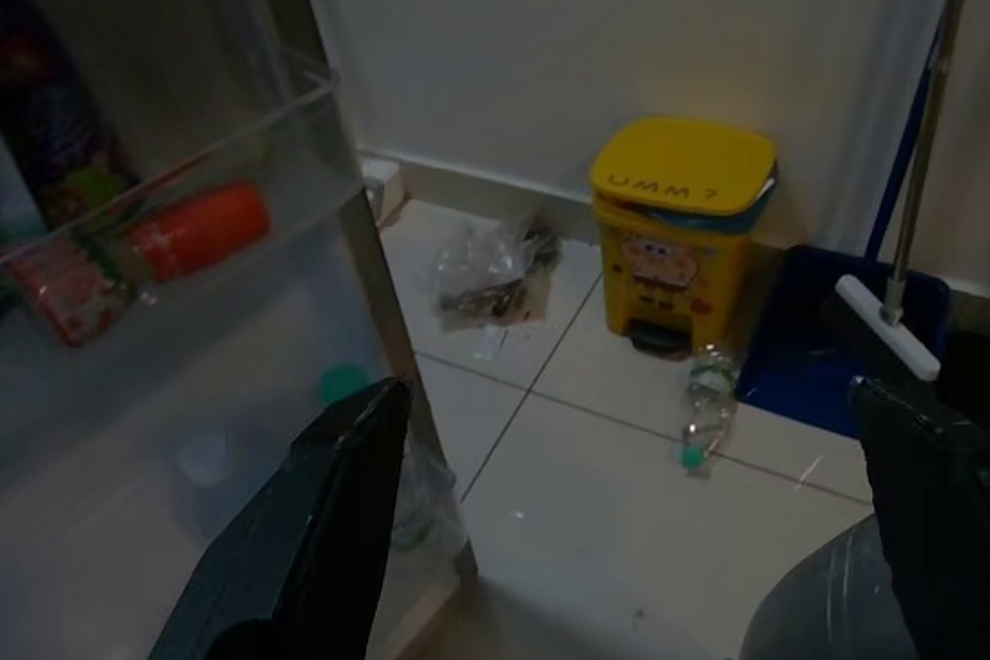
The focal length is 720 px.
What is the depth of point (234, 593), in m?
0.066
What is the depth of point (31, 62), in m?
0.258
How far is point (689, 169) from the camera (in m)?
0.974
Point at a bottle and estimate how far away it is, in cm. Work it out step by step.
Location: (711, 403)
Endpoints: (690, 408), (733, 412)
Span in pixels = √((733 - 690)² + (412 - 408)²) = 43 px
True span ≈ 6.3 cm
Distance from the camera = focal length · true span / span in pixels = 720 · 6.3 / 43 = 105.5 cm
